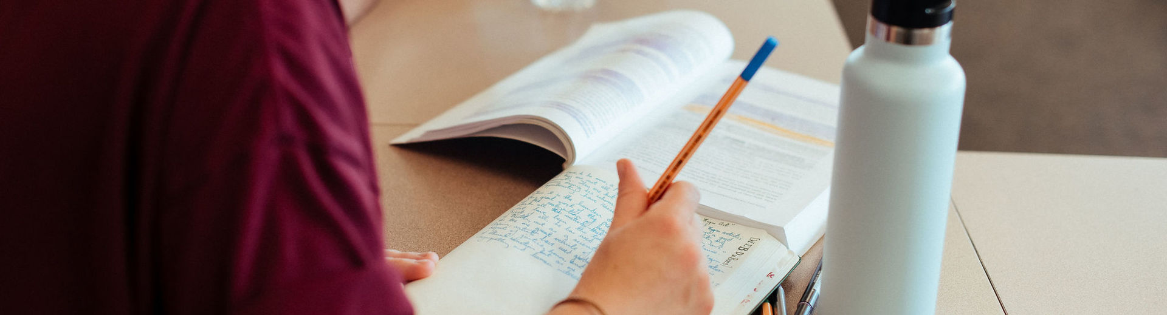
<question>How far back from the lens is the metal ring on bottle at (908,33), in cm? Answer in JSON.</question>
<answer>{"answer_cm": 67.0}</answer>
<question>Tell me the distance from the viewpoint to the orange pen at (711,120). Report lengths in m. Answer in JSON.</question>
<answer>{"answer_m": 0.795}</answer>
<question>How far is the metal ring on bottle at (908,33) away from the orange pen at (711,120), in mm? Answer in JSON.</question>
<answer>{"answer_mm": 163}</answer>
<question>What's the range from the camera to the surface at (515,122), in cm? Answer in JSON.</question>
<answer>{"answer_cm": 101.7}</answer>
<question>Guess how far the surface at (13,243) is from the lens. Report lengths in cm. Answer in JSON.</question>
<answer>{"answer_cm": 63.1}</answer>
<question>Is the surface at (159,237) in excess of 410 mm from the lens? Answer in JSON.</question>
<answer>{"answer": true}</answer>
